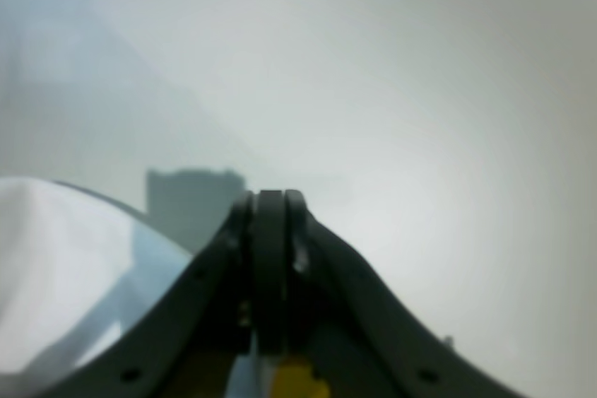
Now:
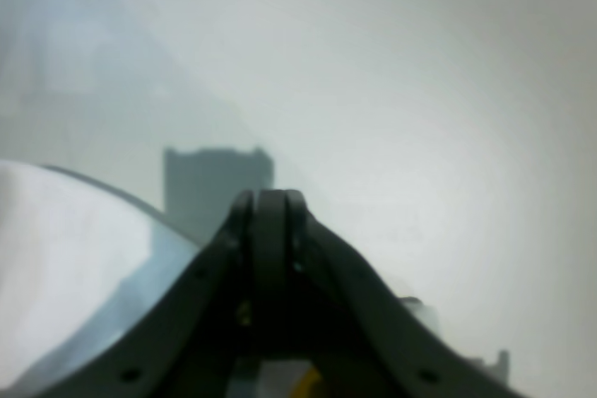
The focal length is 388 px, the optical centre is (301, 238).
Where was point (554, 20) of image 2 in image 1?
[487, 75]
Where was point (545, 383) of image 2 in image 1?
[487, 367]
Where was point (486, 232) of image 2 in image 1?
[437, 242]
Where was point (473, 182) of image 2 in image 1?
[426, 201]
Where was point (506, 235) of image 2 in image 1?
[454, 245]
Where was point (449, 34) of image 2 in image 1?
[406, 84]
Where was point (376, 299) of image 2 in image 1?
on the gripper
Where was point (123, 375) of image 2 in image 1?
on the gripper
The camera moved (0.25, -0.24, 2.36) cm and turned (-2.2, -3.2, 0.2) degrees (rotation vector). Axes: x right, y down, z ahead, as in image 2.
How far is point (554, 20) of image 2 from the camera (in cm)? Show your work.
Match in image 1: (487, 75)
Lens distortion: small
Corrected for the turn = (487, 75) rotated by (2.2, 3.2, -0.2) degrees = (517, 51)
Parallax in x = 517 − 554 = -37 px
Pixels from centre = 517 − 301 = 216 px
Depth = (focal length × move right − pixels from centre × move ahead) ÷ parallax = (388 × 0.25 − 216 × 2.36) ÷ (-37) = (97 − 509.76) ÷ (-37) = -412.76 ÷ (-37) = 11.2 cm
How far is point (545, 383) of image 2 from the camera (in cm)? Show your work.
Match in image 1: (487, 367)
Lens distortion: small
Corrected for the turn = (487, 367) rotated by (2.2, 3.2, -0.2) degrees = (512, 353)
Parallax in x = 512 − 545 = -33 px
Pixels from centre = 512 − 301 = 211 px
Depth = (focal length × move right − pixels from centre × move ahead) ÷ parallax = (388 × 0.25 − 211 × 2.36) ÷ (-33) = (97 − 497.96) ÷ (-33) = -400.96 ÷ (-33) = 12.2 cm
